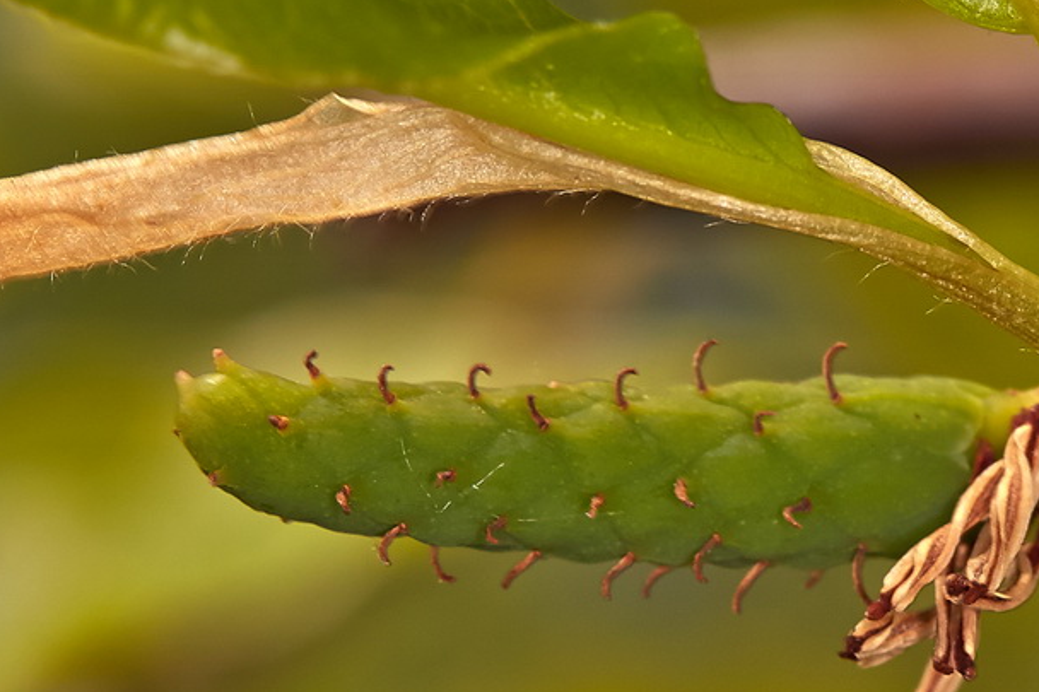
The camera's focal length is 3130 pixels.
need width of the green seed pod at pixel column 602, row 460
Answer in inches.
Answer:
0.3in
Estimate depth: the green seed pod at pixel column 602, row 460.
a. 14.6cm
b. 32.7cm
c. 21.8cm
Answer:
a. 14.6cm
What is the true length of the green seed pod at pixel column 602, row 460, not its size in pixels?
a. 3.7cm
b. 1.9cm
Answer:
a. 3.7cm
